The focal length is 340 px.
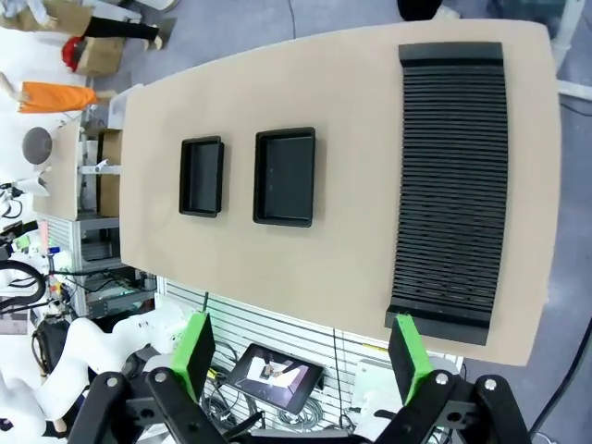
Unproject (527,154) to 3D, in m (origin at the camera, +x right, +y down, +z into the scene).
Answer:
(0.369, -0.123, 0.425)

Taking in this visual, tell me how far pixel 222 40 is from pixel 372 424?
215.5 centimetres

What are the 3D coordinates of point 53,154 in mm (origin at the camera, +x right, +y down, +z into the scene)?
(-1669, -531, 1804)

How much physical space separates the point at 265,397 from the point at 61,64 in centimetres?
376.2

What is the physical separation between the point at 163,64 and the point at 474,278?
256.6 centimetres

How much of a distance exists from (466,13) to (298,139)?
1.223 metres

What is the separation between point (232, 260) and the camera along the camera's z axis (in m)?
0.771

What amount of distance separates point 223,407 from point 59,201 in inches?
65.59

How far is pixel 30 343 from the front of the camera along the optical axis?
7.404 ft

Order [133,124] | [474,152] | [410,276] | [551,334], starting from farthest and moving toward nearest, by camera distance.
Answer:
[551,334]
[133,124]
[410,276]
[474,152]

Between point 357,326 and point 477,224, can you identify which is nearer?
point 477,224

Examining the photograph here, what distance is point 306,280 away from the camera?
66.6cm

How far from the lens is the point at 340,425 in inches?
31.00

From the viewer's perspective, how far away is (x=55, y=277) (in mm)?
1779

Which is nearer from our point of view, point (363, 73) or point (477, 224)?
point (477, 224)

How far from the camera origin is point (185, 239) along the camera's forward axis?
85.8 centimetres

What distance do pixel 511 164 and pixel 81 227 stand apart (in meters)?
2.103

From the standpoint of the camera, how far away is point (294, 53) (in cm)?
63.4

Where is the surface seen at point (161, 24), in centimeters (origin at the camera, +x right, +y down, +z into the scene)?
(-111.1, -171.3, 220.9)

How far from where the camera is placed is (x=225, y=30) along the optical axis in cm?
183.8

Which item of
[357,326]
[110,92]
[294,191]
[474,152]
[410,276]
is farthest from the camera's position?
[110,92]

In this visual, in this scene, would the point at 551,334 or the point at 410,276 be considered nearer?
the point at 410,276

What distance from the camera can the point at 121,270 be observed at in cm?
230.3
